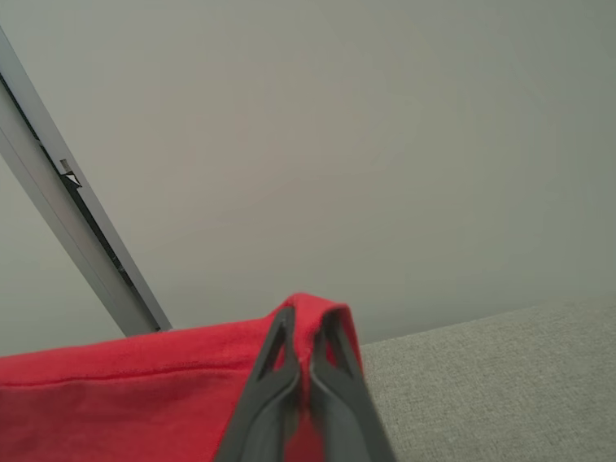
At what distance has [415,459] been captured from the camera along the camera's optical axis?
180 millimetres

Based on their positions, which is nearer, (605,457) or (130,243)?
(605,457)

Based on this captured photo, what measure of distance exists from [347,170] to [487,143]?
0.145 meters

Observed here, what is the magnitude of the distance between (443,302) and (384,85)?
0.275 m

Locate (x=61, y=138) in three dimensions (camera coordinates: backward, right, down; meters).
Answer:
(-0.435, -0.264, -0.098)

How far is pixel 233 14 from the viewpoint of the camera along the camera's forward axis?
1.296ft

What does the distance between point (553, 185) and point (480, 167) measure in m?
0.083

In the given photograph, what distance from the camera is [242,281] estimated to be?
50.8 centimetres

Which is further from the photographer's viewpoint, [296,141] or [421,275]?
[421,275]

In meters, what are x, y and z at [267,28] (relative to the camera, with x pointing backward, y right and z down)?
(-0.399, -0.039, -0.188)

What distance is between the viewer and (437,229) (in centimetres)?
47.6

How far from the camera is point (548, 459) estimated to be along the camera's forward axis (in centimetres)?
16.6

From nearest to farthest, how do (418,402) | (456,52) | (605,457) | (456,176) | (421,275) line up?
(605,457)
(418,402)
(456,52)
(456,176)
(421,275)

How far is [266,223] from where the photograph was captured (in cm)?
48.3

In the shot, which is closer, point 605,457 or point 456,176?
point 605,457

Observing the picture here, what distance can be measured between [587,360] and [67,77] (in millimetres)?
496

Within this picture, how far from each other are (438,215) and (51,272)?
473mm

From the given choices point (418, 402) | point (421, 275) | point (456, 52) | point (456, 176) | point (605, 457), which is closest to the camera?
point (605, 457)

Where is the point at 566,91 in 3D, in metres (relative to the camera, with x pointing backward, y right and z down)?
(-0.400, 0.246, -0.132)

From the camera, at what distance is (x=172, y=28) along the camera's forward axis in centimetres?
40.1

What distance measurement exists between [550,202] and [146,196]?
45.2 centimetres

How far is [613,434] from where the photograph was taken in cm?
16.9

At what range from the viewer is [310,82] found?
41.6 centimetres
